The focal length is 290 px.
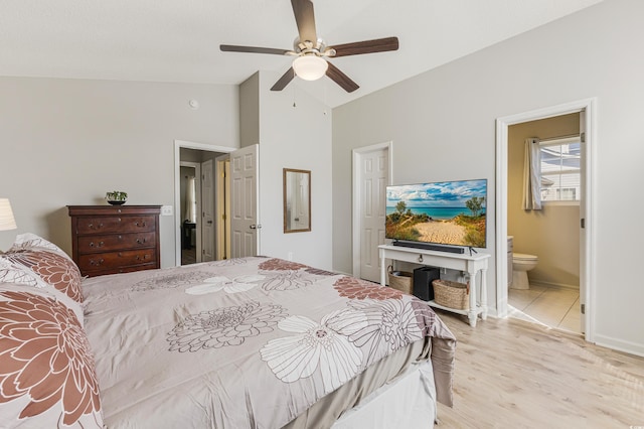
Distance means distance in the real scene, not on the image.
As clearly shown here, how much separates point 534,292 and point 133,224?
4968 millimetres

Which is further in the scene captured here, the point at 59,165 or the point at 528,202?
the point at 528,202

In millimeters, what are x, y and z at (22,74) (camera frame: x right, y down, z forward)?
(-3005, -1409, 2945)

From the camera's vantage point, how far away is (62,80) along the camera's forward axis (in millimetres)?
3170

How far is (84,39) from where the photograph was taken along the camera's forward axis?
2549mm

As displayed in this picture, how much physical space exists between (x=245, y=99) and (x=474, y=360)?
4.15 m

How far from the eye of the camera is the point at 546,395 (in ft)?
5.99

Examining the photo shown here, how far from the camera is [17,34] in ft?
7.63

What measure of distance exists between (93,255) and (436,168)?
380cm

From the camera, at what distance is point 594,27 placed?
8.01 ft

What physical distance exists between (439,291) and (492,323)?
558 millimetres

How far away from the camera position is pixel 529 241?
4320 millimetres

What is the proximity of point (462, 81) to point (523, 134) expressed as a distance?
1774 mm

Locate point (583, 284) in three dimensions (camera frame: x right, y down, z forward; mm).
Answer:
(2273, 609, 2555)

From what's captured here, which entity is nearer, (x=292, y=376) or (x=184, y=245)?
(x=292, y=376)

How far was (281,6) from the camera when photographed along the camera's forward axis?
2.63m

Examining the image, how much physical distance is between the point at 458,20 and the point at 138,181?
393cm

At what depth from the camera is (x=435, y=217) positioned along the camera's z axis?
3229mm

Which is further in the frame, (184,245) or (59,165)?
(184,245)

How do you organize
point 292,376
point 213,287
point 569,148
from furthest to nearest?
1. point 569,148
2. point 213,287
3. point 292,376

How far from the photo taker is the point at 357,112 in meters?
4.45

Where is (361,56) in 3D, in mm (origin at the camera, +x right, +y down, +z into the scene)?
(487, -1929, 3594)

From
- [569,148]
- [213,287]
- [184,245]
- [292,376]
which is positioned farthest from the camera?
[184,245]
